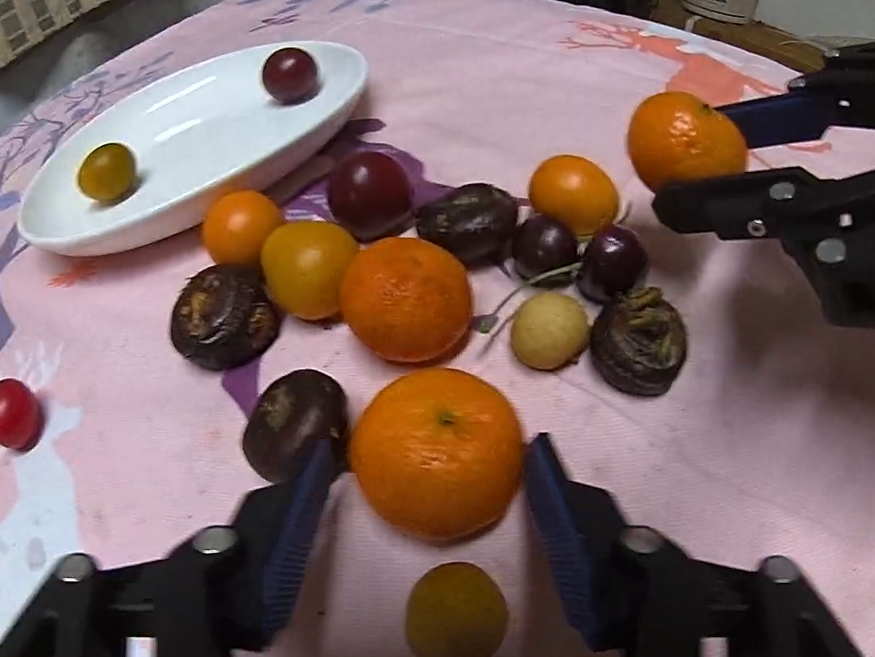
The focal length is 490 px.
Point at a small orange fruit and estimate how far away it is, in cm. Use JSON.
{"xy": [434, 451], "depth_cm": 10.9}
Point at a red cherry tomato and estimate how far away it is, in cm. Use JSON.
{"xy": [10, 412], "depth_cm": 15.1}
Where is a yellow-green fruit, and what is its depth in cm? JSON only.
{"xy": [456, 609], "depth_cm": 9.7}
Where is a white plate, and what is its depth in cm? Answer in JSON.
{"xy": [204, 131], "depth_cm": 30.8}
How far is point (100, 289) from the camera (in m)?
0.213
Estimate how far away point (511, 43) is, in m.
0.344
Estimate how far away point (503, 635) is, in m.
0.099
